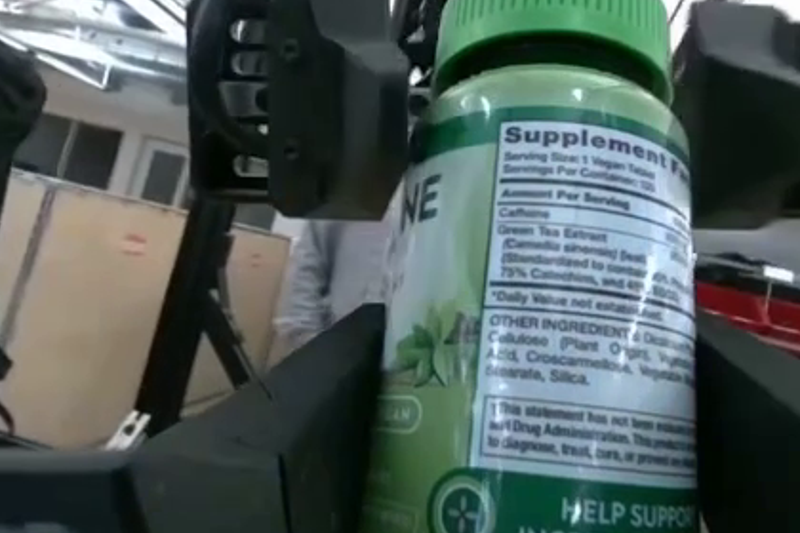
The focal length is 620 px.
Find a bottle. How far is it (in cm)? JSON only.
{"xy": [532, 463], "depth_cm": 6.8}
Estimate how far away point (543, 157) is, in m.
0.08
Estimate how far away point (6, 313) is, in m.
1.90
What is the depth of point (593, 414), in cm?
7.0
